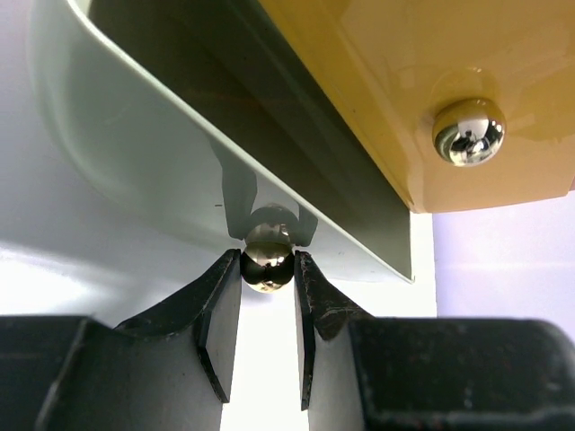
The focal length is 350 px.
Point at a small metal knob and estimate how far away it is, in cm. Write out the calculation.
Position in the image: (470, 126)
Opposite edges: (465, 101), (473, 165)
Apparent size = sqrt((473 - 465)^2 + (165 - 101)^2) = 64 px
True size ≈ 2.2 cm
Distance = focal length * true size / apparent size = 350 * 2.2 / 64 = 12.0 cm
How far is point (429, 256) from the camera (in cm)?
80.9
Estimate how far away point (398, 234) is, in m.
0.201
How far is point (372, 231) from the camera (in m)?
0.170
